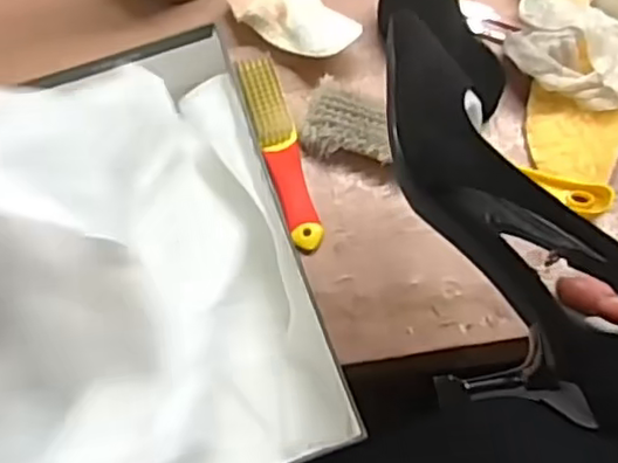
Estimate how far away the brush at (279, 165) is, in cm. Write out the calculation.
Edges: (251, 55), (313, 253)
Actual span across the line of sight ≈ 16.1 cm
Span in the image = sqrt((313 - 251)^2 + (253 - 55)^2) = 207 px
Focal length ≈ 760 px
Depth = focal length * actual span / span in the image = 760 * 16.1 / 207 = 59.1 cm
